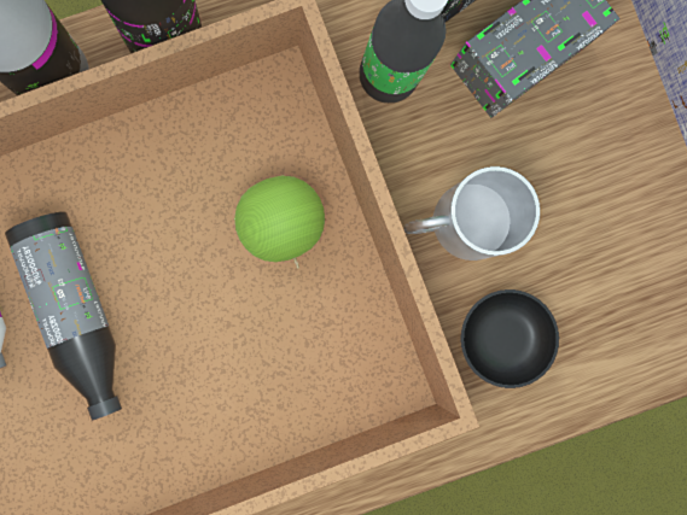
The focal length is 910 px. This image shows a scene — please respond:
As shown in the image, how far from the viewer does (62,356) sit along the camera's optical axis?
808mm

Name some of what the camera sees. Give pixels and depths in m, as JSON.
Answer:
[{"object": "bowl", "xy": [510, 339], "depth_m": 0.896}]

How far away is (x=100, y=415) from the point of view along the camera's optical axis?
819 mm

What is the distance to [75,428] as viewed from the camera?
0.861m

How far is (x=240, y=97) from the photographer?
891 millimetres

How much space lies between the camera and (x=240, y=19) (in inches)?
30.59

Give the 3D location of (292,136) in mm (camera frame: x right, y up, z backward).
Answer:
(-50, 118, -893)

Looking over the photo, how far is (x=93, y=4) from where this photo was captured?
5.730 ft

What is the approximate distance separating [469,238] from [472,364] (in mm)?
123

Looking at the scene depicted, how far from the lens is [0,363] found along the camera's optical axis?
0.826 meters

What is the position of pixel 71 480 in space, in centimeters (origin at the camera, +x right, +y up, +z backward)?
(-26.1, -21.5, -85.8)

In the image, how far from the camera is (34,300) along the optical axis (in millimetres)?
814

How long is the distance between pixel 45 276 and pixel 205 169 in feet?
0.612
